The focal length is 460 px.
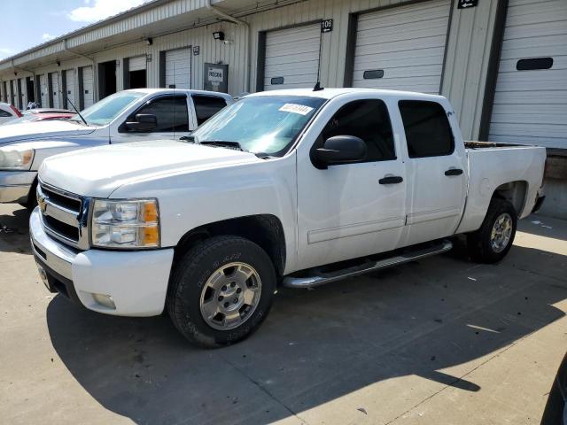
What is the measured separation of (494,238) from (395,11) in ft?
21.5

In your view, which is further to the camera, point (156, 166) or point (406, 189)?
point (406, 189)

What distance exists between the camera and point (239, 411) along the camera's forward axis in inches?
104

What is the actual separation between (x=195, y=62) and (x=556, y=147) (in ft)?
39.2

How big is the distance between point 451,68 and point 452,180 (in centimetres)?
537

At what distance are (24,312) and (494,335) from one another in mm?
3829

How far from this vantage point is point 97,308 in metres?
2.88

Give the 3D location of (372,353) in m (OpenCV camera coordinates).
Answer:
(0.64, 1.02, 3.35)

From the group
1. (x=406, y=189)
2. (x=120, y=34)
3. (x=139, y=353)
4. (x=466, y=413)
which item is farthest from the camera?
(x=120, y=34)

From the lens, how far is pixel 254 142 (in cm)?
370

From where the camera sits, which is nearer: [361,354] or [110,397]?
[110,397]

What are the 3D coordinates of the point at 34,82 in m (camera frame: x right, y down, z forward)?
(-17.50, -9.11, 32.50)

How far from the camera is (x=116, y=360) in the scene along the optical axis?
3.13m

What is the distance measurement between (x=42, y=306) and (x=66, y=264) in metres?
1.31

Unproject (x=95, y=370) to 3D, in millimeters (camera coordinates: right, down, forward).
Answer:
(-1222, 1027, 3008)

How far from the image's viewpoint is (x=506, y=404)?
281cm

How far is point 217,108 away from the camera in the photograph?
736cm

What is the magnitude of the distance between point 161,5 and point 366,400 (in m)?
14.7

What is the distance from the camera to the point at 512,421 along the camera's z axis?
8.71 feet

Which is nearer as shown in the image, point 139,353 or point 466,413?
point 466,413

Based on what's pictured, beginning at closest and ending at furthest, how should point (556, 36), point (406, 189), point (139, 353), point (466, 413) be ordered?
point (466, 413), point (139, 353), point (406, 189), point (556, 36)

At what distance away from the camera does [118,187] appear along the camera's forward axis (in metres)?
2.83

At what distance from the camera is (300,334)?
360cm
